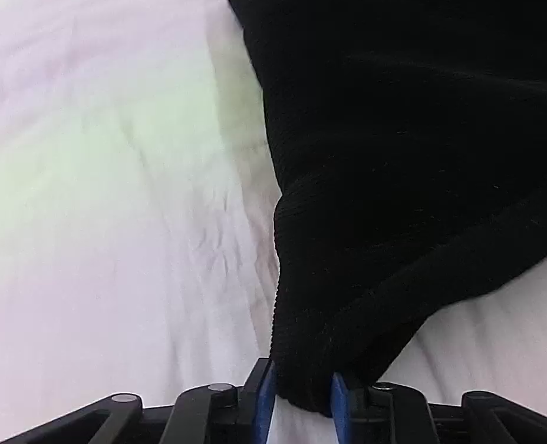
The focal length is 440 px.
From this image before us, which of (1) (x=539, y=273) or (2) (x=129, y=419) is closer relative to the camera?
(2) (x=129, y=419)

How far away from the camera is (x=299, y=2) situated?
198 millimetres

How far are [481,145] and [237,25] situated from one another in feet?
0.642

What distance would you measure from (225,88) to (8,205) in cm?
15.2

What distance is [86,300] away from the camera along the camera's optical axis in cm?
19.5

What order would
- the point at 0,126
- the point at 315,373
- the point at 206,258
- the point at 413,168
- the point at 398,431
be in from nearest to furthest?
the point at 398,431, the point at 315,373, the point at 413,168, the point at 206,258, the point at 0,126

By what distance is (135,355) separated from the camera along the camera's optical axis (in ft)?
0.583

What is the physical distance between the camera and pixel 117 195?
223 millimetres

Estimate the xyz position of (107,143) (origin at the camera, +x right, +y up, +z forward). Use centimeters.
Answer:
(-9.9, 4.7, 24.4)

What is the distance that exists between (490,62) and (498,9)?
4.0cm

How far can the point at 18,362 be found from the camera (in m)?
0.184

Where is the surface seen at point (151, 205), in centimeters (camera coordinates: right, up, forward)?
(-6.2, 0.9, 21.6)

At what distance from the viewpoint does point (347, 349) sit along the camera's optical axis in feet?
0.453

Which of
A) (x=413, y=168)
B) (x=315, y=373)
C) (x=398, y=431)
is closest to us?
(x=398, y=431)

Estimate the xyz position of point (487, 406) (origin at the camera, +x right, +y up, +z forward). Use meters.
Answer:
(0.047, -0.040, 0.082)

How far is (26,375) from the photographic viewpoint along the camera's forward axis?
0.180 m

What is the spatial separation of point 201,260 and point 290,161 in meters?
0.061

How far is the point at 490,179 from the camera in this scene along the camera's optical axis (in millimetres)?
160

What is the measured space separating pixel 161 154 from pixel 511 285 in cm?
18.7

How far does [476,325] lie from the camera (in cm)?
16.3

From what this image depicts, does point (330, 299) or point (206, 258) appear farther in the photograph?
point (206, 258)

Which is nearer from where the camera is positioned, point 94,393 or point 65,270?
point 94,393

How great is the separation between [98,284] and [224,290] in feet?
0.213
